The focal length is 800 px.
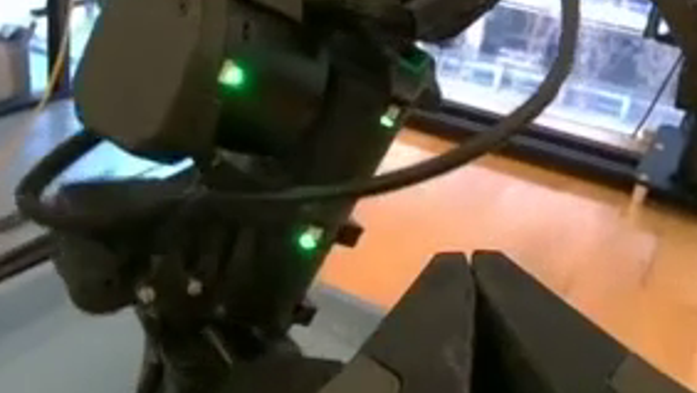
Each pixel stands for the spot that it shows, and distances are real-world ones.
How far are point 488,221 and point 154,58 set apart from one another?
0.462 metres

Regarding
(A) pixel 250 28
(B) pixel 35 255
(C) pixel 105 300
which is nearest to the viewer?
(A) pixel 250 28

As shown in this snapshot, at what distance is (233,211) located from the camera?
297 mm

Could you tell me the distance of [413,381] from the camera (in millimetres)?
70

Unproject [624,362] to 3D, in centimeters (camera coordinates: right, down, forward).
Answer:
(2.5, 1.5, 7.3)

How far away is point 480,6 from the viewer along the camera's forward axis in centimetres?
31.5

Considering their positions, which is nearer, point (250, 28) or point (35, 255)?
point (250, 28)

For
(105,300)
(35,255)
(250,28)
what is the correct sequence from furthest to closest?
(35,255) > (105,300) > (250,28)

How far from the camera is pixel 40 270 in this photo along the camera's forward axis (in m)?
0.476

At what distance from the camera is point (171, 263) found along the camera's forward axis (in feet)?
0.997

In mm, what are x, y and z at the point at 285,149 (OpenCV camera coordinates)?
(-23, -18, 300)

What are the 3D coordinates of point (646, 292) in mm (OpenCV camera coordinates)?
(230, 74, 609)

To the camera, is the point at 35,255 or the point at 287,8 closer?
the point at 287,8

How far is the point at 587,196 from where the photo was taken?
2.506 ft

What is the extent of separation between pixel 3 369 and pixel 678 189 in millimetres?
598

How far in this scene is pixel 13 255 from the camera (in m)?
0.517

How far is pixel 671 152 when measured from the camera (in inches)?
31.98

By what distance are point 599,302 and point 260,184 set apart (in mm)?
361

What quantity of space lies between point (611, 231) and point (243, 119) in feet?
1.645

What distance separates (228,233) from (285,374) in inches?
2.24

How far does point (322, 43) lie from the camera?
295 mm

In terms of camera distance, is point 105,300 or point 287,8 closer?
point 287,8

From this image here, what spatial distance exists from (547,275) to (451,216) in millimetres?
110
